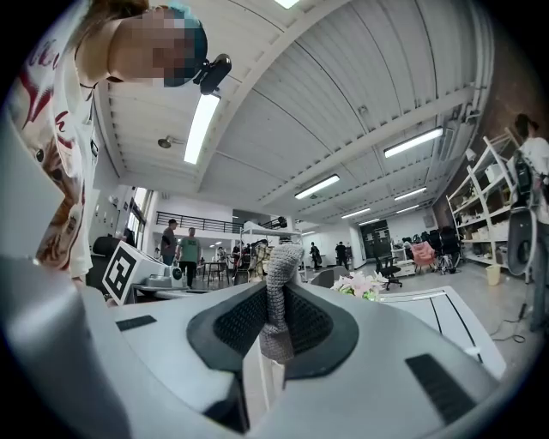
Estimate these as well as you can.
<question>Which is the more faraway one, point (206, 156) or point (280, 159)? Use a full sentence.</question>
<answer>Measured from the camera, the farther of point (206, 156) and point (280, 159) is point (280, 159).</answer>
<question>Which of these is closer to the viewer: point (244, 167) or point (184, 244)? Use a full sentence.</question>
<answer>Comparing point (244, 167) with point (184, 244), the nearer to the camera is point (244, 167).</answer>
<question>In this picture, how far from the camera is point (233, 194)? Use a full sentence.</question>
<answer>The camera sees point (233, 194) at a depth of 11.9 feet.</answer>
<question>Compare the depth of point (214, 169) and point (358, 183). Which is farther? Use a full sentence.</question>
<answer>Comparing point (358, 183) and point (214, 169), the more distant object is point (358, 183).</answer>
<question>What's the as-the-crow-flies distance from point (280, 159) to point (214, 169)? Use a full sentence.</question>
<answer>The distance of point (280, 159) from point (214, 169) is about 4.6 feet.</answer>
